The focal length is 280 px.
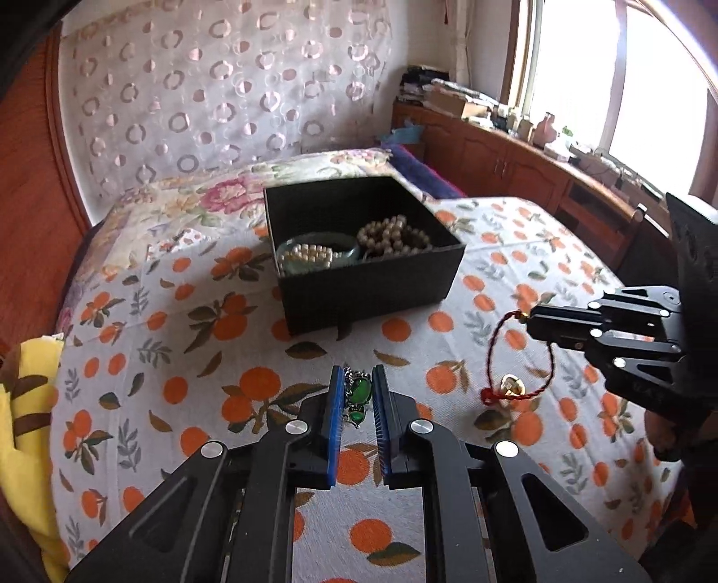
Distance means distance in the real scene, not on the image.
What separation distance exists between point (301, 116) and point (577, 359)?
2070 millimetres

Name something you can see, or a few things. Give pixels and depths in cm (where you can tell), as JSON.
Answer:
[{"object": "orange-print cloth", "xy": [471, 329], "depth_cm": 20.2}, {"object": "window", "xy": [579, 67]}]

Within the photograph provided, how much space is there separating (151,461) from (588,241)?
1.670 metres

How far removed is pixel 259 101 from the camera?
1389 mm

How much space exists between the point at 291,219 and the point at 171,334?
14.7 centimetres

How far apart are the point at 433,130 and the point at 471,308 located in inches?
72.08

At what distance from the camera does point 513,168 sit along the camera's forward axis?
1.148 m

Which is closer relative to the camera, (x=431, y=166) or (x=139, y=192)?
(x=139, y=192)

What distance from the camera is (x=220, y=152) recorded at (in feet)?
5.000

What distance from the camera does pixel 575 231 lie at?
3.372 ft

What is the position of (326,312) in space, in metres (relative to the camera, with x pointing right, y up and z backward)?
(-0.021, -0.005, -0.180)

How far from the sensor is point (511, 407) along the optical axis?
15.8 centimetres

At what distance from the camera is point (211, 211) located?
824 millimetres

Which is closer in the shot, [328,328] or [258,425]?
[258,425]

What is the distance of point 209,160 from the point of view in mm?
1524

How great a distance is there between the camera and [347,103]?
5.316ft

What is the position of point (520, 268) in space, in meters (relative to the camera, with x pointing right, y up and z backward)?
(0.175, 0.040, -0.259)

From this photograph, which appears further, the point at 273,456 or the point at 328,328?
the point at 328,328
